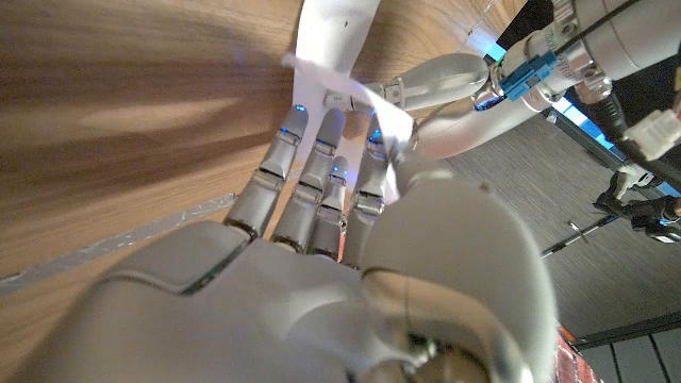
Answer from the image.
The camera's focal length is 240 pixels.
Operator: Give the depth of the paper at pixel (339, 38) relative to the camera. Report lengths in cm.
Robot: 18.5
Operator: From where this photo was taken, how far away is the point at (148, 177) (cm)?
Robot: 15.1
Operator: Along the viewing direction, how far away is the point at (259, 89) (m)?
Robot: 0.164
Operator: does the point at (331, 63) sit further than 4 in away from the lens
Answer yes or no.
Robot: yes
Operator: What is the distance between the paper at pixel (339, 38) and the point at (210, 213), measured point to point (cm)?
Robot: 18.2
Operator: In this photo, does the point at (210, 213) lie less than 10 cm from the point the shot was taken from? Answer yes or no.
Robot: no
